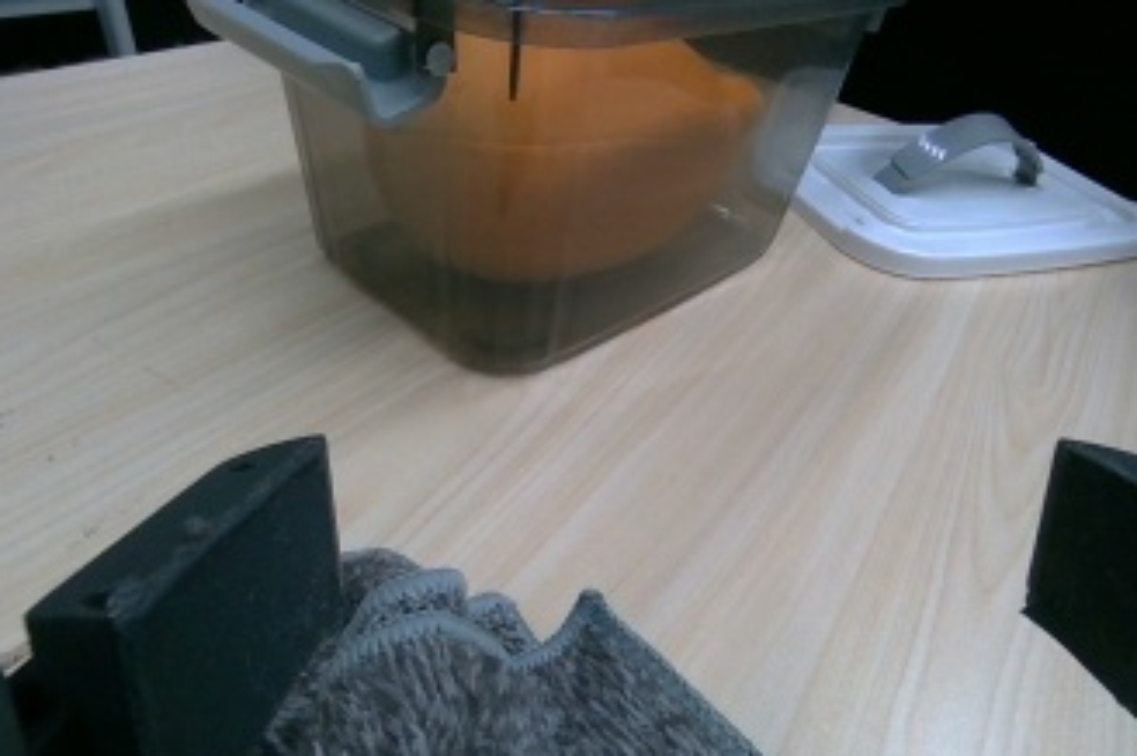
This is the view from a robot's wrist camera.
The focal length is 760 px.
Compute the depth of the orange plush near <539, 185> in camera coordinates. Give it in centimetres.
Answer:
about 22.7 centimetres
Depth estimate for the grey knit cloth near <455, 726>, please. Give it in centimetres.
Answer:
about 13.3 centimetres
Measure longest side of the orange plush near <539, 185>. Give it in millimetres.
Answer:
about 135 millimetres
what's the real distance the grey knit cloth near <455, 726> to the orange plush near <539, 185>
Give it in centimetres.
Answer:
about 15.6 centimetres
